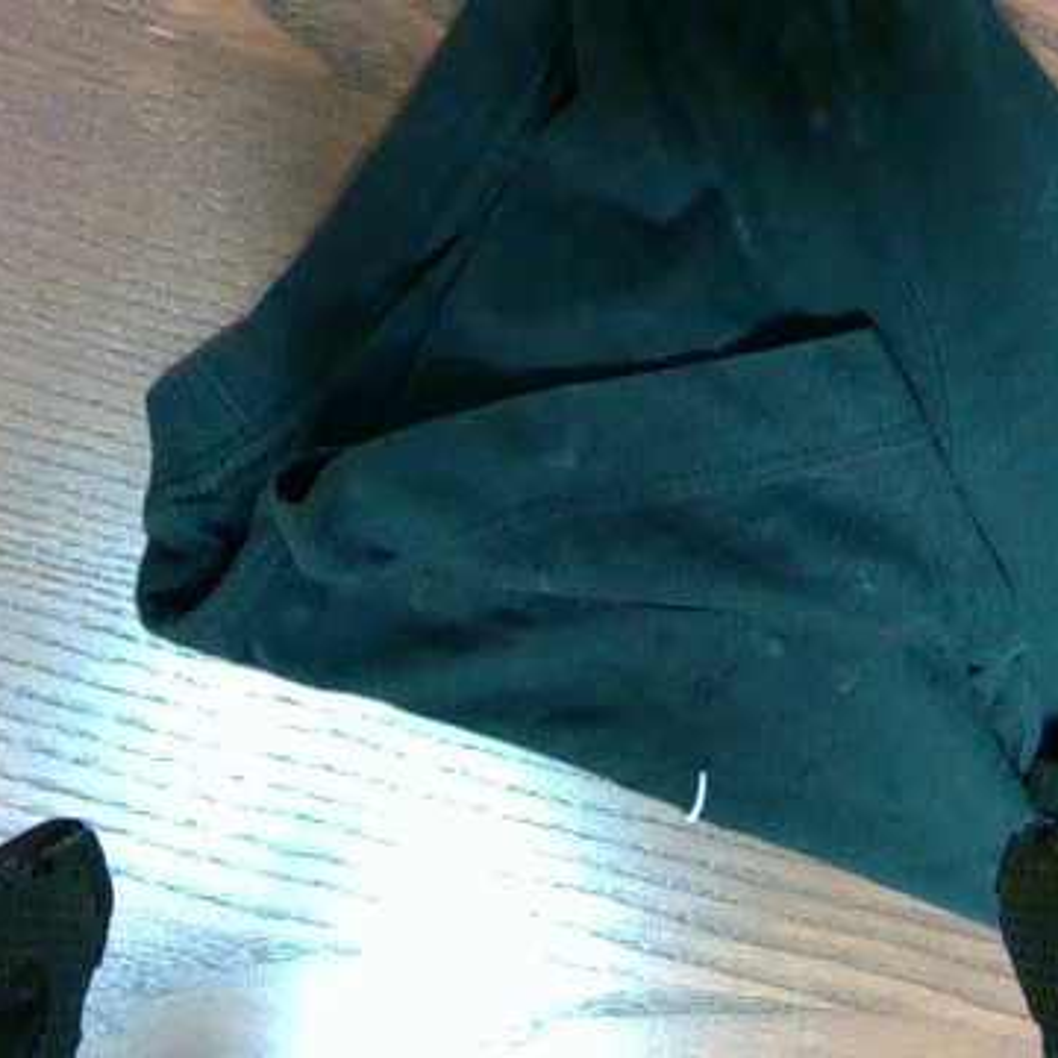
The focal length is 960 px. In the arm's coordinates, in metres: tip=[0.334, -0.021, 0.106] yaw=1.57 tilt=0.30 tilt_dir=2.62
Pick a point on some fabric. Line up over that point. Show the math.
Fabric: at (730, 454)
Spot straight below the gripper: (478, 596)
Offset right in the picture ~ 0.051 m
Offset up in the picture ~ 0.029 m
Picture right, in the arm's axes = (cos(yaw), sin(yaw)) = (cos(1.57), sin(1.57)) = (0.001, 1.000)
Picture up, in the arm's axes = (-sin(yaw), cos(yaw)) = (-1.000, 0.001)
Move = offset right * picture right + offset up * picture up = 0.051 * (0.001, 1.000) + 0.029 * (-1.000, 0.001) = (-0.029, 0.051) m
New position = tip + move = (0.334, -0.021) + (-0.029, 0.051) = (0.305, 0.030) m
Distance to move = sqrt((-0.029)**2 + 0.051**2) = 0.059 m
Lined up to begin with (within 0.02 m)? 0.059 >= 0.02, so no
